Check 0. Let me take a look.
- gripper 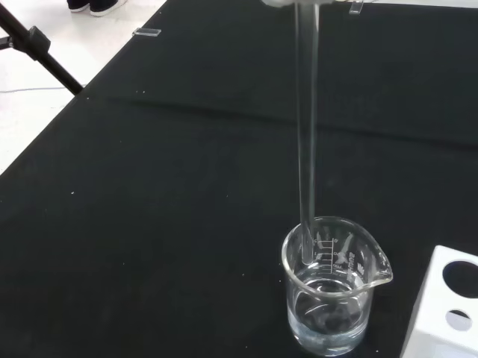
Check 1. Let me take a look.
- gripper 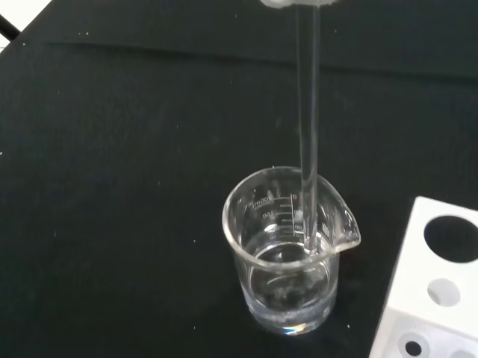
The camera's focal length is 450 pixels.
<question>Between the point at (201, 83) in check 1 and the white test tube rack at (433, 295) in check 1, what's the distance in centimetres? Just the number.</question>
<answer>33.0</answer>
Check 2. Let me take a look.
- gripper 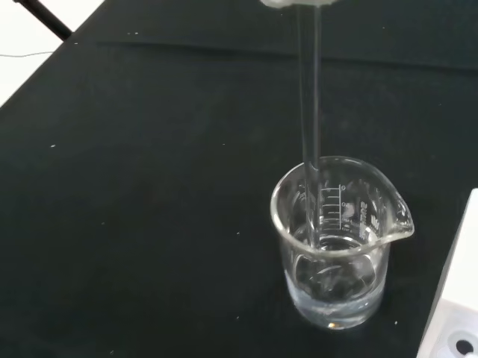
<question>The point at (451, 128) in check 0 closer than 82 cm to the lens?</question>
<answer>yep</answer>
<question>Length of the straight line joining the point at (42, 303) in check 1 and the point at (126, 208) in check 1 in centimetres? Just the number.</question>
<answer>9.7</answer>
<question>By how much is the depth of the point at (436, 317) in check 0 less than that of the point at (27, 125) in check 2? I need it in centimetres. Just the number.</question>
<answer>20.5</answer>
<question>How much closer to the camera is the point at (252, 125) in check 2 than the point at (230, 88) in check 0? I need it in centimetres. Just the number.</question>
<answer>20.0</answer>
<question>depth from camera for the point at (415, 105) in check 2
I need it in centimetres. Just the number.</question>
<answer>42.2</answer>
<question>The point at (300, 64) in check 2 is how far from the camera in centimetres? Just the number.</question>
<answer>48.5</answer>
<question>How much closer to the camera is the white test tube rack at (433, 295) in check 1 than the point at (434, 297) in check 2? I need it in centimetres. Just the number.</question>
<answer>7.1</answer>
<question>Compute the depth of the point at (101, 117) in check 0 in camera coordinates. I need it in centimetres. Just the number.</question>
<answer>62.2</answer>
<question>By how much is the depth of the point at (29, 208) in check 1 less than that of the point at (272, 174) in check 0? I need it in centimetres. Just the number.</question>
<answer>11.3</answer>
